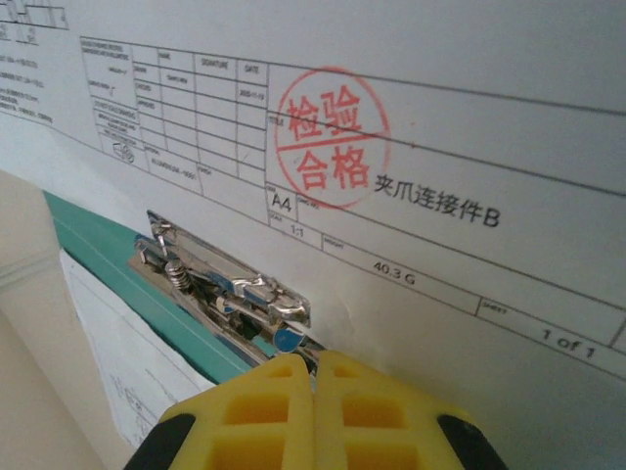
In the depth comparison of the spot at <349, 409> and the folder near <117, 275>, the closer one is the spot at <349, 409>.
